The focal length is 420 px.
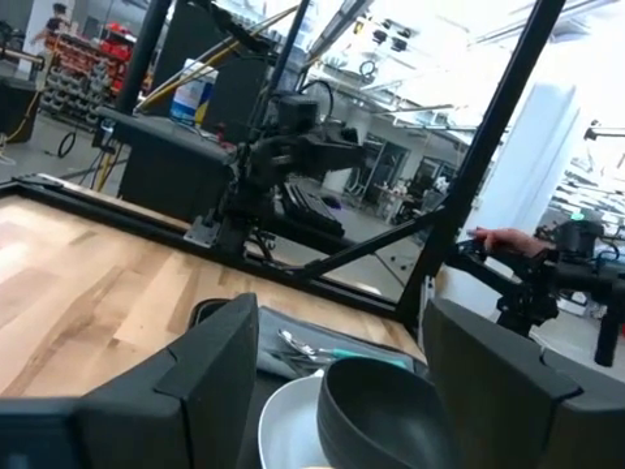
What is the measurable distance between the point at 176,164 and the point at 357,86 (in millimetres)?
4183

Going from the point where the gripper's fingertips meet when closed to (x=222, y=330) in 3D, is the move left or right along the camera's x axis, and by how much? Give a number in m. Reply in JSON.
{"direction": "left", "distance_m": 0.025}

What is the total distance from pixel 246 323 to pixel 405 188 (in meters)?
4.749

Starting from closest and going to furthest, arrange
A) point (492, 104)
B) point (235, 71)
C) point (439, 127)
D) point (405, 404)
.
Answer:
point (405, 404)
point (492, 104)
point (235, 71)
point (439, 127)

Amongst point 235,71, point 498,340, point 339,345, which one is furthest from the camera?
point 235,71

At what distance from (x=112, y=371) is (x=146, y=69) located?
32.95 inches

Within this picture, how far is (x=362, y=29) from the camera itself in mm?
4691

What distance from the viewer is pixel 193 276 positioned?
653mm

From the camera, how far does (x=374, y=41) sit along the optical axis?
468.1 cm

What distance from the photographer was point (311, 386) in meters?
0.450

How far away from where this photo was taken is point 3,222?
58.2 centimetres

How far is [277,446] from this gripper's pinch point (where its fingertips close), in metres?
0.285

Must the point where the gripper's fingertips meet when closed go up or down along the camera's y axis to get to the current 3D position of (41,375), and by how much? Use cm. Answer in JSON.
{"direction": "down", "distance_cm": 10.0}

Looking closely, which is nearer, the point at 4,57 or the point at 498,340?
the point at 498,340

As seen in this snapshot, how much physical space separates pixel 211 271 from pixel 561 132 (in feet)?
12.414

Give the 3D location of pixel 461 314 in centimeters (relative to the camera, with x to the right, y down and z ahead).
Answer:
(3.2, 1.8, 9.3)

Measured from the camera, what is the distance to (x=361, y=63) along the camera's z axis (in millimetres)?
4763

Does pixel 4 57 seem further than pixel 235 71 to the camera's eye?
Yes

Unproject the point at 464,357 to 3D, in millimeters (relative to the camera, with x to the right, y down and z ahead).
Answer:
(30, 24, 83)

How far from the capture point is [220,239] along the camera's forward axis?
75.8 centimetres

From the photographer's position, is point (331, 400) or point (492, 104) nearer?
point (331, 400)

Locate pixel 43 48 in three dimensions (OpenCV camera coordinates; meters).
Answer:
(-2.471, -1.703, 3.789)

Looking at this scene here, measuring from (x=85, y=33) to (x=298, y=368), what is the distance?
453.1 cm

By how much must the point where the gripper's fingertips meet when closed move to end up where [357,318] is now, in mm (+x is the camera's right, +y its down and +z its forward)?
(72, 131, 651)

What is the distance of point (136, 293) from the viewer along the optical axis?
0.536 metres

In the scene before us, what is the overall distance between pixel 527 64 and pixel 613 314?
43.5 cm

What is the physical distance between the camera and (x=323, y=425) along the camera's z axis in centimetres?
32.0
